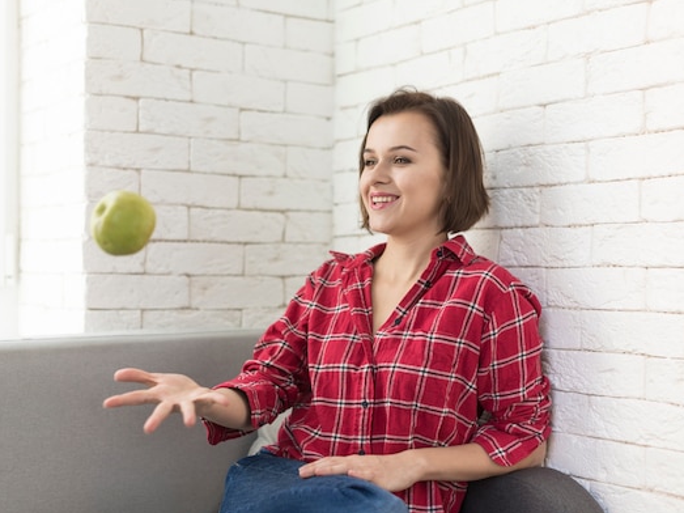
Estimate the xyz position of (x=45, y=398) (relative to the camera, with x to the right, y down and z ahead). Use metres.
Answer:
(-0.60, 0.28, 1.97)

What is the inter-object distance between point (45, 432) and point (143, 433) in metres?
0.22

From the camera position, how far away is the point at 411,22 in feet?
7.78

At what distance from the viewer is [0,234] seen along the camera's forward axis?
101 inches

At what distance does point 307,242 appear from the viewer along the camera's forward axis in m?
2.67

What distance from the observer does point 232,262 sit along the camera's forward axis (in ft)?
8.33

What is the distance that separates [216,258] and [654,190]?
117cm

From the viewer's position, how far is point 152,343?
2.13 meters

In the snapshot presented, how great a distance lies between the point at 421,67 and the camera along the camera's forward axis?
91.9 inches

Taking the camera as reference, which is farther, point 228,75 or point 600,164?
point 228,75

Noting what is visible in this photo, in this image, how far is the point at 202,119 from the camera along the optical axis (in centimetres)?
249

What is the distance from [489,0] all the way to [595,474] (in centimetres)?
102

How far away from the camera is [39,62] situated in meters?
2.52

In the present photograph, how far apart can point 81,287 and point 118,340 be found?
326mm

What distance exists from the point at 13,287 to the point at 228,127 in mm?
706

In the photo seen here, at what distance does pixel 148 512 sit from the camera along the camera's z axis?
6.81 feet

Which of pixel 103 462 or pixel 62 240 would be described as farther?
pixel 62 240

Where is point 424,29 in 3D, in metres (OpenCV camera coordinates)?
(0.20, -0.54, 2.33)

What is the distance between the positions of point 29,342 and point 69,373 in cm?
10

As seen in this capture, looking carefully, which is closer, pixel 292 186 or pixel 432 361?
pixel 432 361

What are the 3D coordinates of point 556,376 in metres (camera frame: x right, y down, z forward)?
(0.43, 0.24, 1.96)
